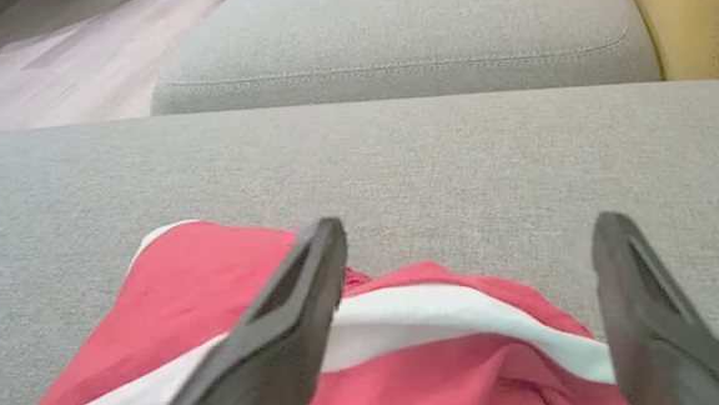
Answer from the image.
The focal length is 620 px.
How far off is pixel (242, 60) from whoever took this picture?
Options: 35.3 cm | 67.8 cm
67.8 cm
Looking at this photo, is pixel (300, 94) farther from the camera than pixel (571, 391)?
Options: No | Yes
Yes
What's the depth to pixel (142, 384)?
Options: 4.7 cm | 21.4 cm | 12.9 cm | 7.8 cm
21.4 cm
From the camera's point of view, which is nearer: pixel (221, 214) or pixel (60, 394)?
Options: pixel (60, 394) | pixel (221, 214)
pixel (60, 394)
